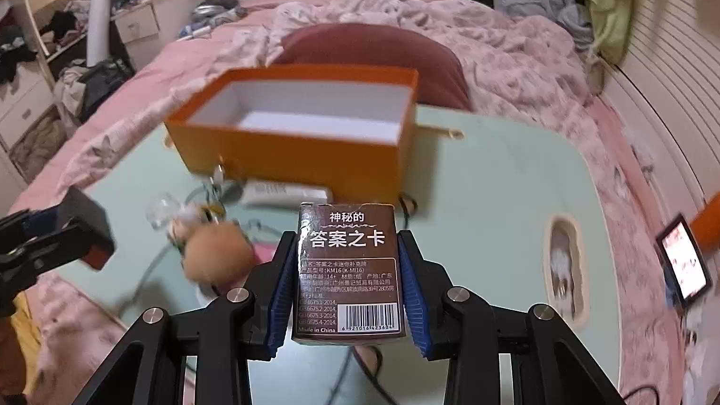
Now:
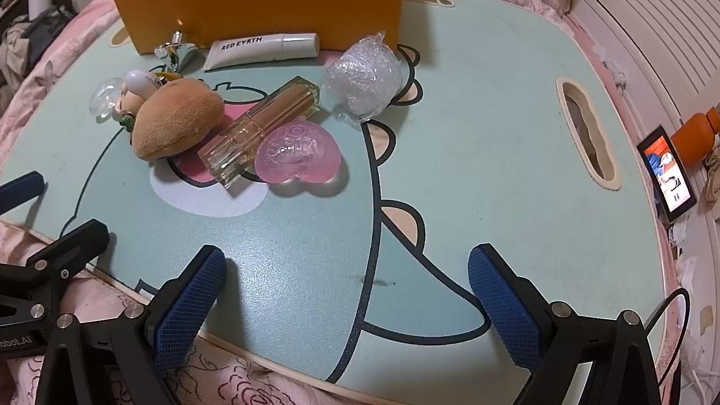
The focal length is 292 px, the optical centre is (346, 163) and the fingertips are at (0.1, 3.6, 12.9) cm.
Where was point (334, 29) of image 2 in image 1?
[345, 184]
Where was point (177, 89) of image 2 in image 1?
[217, 238]
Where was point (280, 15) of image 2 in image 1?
[301, 168]
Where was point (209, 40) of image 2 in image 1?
[245, 176]
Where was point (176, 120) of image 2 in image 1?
[216, 263]
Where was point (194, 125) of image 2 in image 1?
[230, 270]
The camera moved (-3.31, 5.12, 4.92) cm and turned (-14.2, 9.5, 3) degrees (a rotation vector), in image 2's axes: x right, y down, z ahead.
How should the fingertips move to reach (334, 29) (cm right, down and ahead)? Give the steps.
Match in image 1: (345, 184)
Lens distortion: too large to triangulate
Depth by eye ≈ 17.8 cm
Right of the camera ≈ -0.8 cm
Down from the camera ≈ -8.8 cm
From the fingertips = (right, down, depth) - fingertips = (-0.8, -8.8, 17.8) - (0.1, 3.6, 12.9) = (-0.9, -12.4, 4.9) cm
Is that point where the fingertips would close? no
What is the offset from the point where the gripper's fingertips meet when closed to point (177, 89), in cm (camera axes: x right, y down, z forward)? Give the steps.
Match in image 1: (217, 238)
Lens distortion: too large to triangulate
Depth by eye ≈ 13.0 cm
Right of the camera ≈ -8.8 cm
Down from the camera ≈ -3.9 cm
From the fingertips = (right, down, depth) - fingertips = (-8.8, -3.9, 13.0) - (0.1, 3.6, 12.9) = (-8.9, -7.5, 0.1) cm
Is that point where the fingertips would close? no
